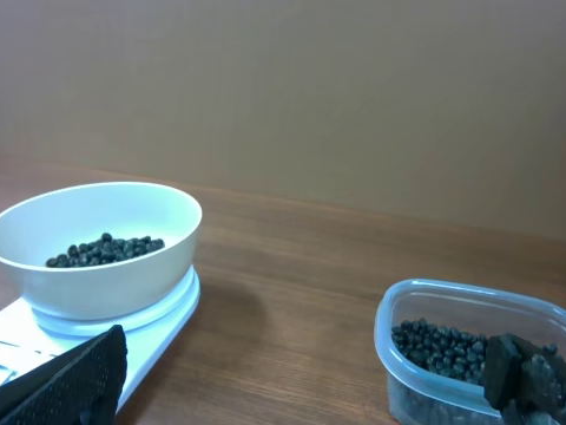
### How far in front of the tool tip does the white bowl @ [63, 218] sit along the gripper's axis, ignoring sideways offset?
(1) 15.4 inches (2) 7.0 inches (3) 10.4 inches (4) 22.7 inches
(3) 10.4 inches

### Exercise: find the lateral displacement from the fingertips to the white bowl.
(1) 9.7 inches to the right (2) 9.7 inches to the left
(2) 9.7 inches to the left

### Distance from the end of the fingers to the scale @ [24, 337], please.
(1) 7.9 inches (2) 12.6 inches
(2) 12.6 inches

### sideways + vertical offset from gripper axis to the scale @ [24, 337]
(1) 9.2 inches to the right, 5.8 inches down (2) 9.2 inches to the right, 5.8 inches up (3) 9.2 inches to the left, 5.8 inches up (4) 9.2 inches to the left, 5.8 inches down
(4) 9.2 inches to the left, 5.8 inches down

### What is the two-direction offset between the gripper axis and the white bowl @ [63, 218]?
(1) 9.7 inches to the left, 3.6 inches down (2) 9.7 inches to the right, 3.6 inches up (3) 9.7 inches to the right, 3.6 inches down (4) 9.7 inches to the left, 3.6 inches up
(1) 9.7 inches to the left, 3.6 inches down

